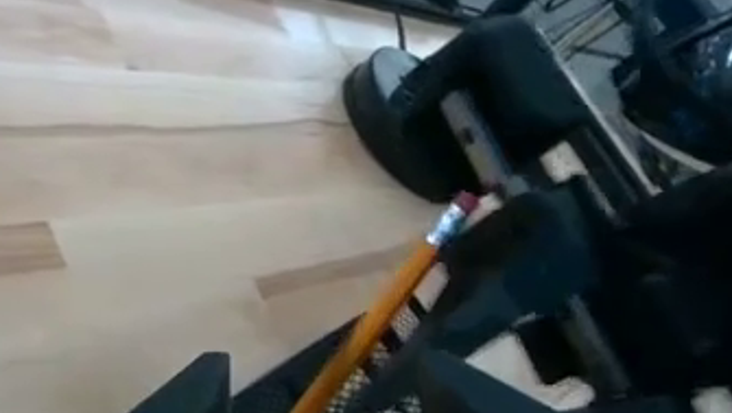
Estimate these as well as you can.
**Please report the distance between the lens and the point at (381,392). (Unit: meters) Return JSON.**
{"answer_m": 0.18}

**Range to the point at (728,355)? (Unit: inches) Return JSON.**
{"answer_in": 7}

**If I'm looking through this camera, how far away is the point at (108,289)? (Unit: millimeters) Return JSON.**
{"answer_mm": 274}

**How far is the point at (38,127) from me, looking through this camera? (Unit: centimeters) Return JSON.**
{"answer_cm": 30}

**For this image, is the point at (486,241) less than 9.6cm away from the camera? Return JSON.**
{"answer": false}

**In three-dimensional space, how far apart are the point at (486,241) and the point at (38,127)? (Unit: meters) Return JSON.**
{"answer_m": 0.21}

